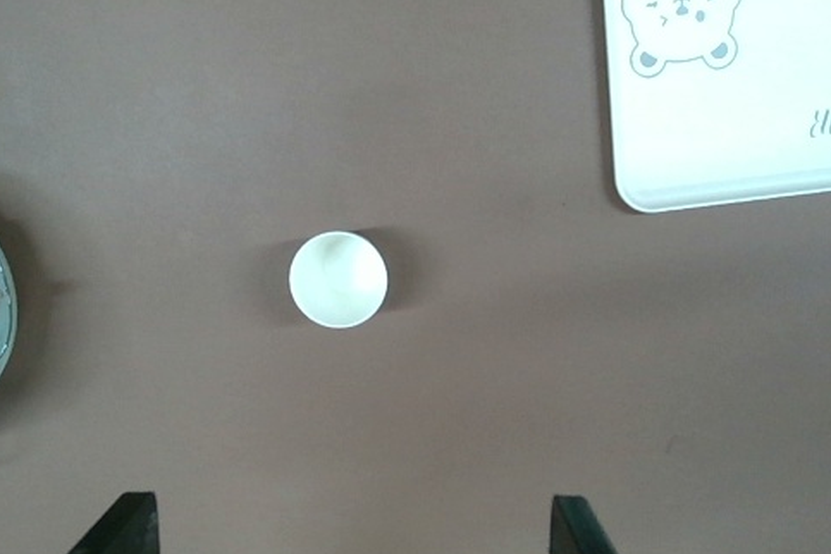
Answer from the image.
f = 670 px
How far does the tray @ (x=775, y=57) sit from the cup @ (x=339, y=272), in inches? 16.6 inches
Ignore everything else; how wide is the cup @ (x=339, y=272), in inches? 3.0 inches
